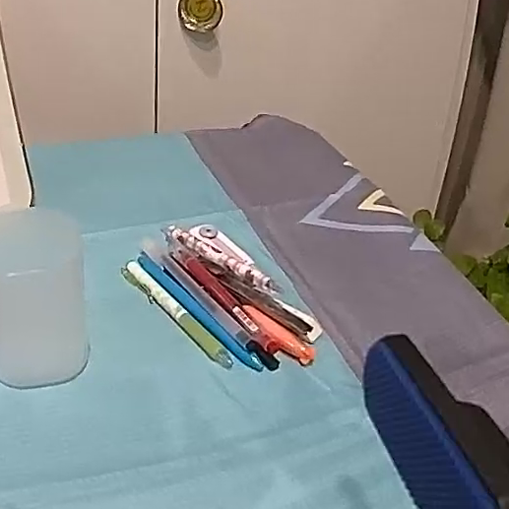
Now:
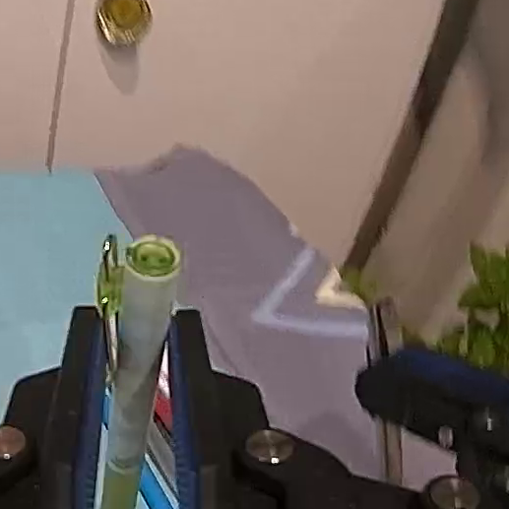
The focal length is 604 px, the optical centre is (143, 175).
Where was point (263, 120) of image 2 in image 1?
[336, 90]
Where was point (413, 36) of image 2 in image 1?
[461, 3]
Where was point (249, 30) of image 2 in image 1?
[310, 12]
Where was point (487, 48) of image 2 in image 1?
out of view
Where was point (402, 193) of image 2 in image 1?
[479, 152]
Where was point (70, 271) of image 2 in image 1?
[159, 194]
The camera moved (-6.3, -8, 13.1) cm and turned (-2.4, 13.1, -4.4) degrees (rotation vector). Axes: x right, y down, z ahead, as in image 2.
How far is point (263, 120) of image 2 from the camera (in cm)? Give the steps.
Same point in image 1: (336, 90)
Lens distortion: too large to triangulate
Estimated depth ~ 79.9 cm
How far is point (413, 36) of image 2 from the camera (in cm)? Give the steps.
Same point in image 1: (461, 3)
Lens distortion: too large to triangulate
Estimated depth ~ 79.8 cm
